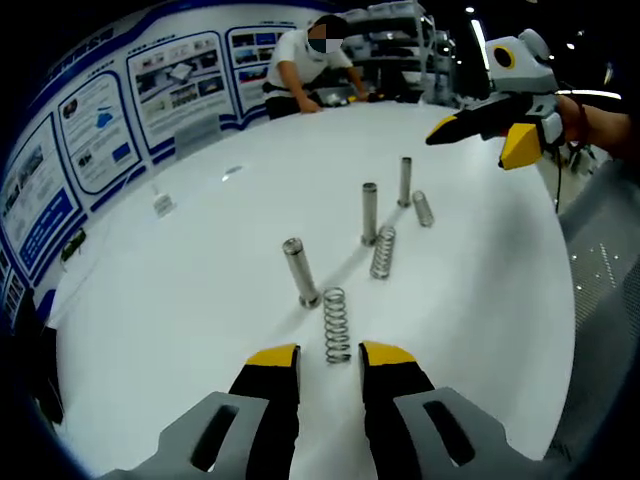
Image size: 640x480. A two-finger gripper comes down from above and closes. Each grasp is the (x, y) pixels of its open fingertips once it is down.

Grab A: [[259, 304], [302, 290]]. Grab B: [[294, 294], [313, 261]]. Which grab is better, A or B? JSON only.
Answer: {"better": "B", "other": "finger_hits_object"}

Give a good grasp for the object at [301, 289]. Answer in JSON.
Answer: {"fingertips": [[266, 270], [345, 284]]}

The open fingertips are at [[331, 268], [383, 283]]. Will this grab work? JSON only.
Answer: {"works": false, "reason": "slips"}

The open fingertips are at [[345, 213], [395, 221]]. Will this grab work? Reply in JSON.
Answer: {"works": true}

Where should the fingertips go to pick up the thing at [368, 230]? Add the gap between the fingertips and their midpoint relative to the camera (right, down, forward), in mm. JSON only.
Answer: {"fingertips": [[345, 224], [395, 213]], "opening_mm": 47, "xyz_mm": [39, -23, 178]}

